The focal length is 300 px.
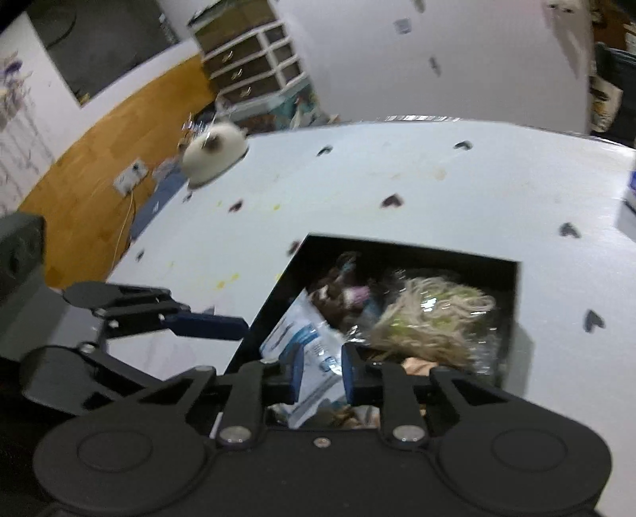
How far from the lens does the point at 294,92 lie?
1042 mm

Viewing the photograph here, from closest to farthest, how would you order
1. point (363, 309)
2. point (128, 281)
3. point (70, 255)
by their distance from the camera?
point (363, 309) < point (128, 281) < point (70, 255)

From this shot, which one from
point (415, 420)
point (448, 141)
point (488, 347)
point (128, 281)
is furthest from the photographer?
point (128, 281)

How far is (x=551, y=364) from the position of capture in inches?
7.41

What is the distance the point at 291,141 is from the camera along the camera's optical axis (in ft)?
2.019

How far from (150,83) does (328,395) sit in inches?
58.72

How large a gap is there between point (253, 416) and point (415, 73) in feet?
3.930

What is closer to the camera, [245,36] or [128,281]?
[128,281]

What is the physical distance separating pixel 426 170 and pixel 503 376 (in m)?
0.322

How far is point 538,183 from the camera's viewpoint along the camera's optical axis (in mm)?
302

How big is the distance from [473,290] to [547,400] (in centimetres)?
11.6

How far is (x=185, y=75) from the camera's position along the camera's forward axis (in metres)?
1.108

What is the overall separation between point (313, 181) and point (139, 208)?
1.025m

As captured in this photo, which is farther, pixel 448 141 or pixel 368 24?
pixel 368 24

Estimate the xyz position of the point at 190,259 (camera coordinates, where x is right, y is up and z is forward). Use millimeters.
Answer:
(-232, 30, 473)

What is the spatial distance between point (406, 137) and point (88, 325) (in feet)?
1.689

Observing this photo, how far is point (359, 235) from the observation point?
36.0 cm

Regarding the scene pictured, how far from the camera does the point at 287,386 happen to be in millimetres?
90

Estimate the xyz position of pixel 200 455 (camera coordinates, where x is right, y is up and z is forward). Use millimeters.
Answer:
(-24, -35, 46)

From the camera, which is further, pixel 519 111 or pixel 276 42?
pixel 276 42

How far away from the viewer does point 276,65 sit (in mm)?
910

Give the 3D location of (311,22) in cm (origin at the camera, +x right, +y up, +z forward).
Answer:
(-5.1, 100.7, 84.9)

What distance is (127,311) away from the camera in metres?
0.164
